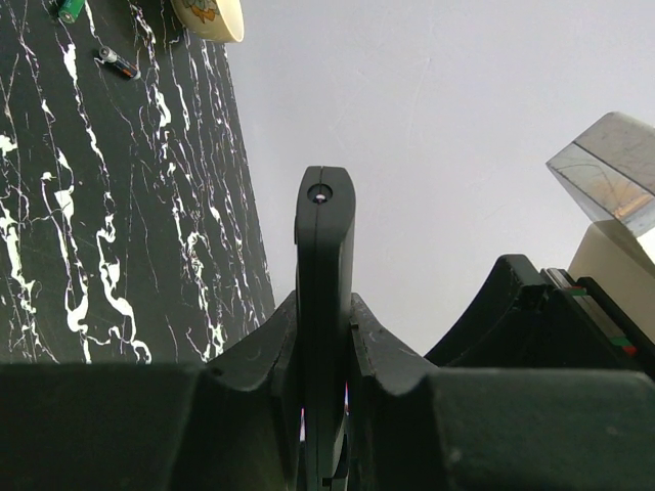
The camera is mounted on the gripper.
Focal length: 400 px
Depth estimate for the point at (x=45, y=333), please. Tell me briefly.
About 9.1 inches from the camera.
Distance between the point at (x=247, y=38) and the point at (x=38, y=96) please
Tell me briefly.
approx 21.1 inches
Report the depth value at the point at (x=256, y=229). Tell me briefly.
That's 25.9 inches.
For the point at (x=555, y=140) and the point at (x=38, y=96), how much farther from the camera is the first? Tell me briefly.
The point at (x=555, y=140) sits 16.8 inches further back.
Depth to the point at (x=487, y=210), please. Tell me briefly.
I'd estimate 27.9 inches.
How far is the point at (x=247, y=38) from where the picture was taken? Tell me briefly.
The point at (x=247, y=38) sits about 27.9 inches away.
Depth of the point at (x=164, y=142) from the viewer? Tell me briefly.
It's roughly 15.9 inches from the lens.
